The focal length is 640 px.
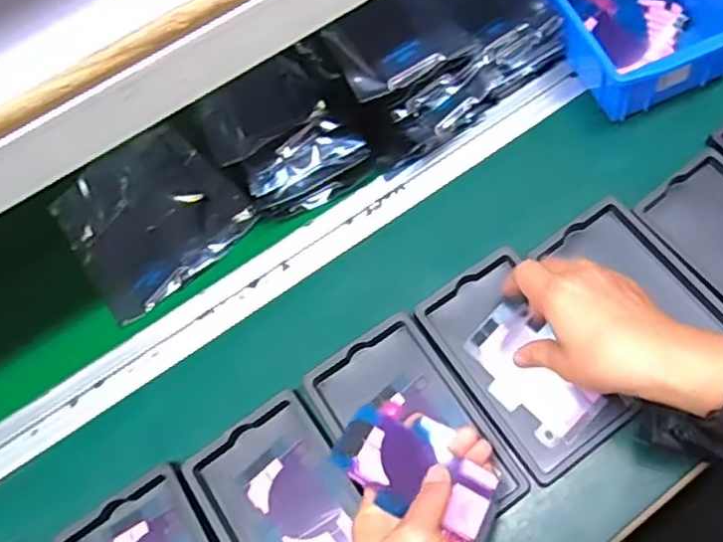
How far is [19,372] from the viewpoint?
64.9cm

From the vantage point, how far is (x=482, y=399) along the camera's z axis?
0.46 m

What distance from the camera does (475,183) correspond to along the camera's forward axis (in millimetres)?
541

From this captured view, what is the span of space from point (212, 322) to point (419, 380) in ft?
0.58

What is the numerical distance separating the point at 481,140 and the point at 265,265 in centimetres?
21.2

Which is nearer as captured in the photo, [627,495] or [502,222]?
[627,495]

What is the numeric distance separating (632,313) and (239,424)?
0.941 ft

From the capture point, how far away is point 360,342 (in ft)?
1.60

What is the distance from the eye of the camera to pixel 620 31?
541mm

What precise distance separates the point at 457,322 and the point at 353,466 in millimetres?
143

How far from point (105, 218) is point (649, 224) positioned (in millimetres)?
454

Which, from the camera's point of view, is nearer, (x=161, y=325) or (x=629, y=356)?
(x=629, y=356)

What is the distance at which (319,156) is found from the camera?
527 millimetres

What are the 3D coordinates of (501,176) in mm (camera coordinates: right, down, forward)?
(122, -80, 538)

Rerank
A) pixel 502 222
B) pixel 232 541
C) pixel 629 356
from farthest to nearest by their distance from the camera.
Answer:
pixel 502 222 → pixel 232 541 → pixel 629 356

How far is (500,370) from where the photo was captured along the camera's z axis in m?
0.46

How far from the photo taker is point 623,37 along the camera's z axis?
1.771 ft

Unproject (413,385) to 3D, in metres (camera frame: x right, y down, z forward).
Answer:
(0.041, 0.085, 0.478)

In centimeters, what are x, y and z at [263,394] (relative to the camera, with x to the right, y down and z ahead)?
(-6.9, 9.3, 50.6)

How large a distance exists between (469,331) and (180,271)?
0.797 feet

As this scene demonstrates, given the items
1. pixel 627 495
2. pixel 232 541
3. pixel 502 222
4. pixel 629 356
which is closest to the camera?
pixel 629 356

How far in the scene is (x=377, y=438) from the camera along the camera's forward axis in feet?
1.33
